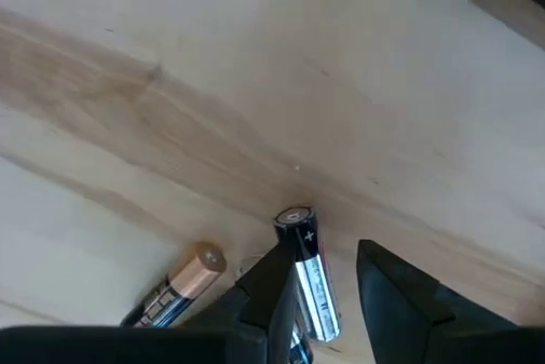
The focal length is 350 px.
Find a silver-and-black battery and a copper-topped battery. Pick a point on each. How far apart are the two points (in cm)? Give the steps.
Silver-and-black battery: at (308, 274), depth ≈ 12.0 cm
Copper-topped battery: at (180, 283), depth ≈ 12.0 cm
Difference across the image ≈ 4.4 cm
Depth difference = 12.0 - 12.0 = 0.0 cm
Straight-line distance = √(difference across the image² + depth difference²) = √(4.4² + 0.0²) = 4.4 cm
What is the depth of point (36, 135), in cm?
11.1
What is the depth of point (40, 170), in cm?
11.6
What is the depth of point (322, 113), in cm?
10.9
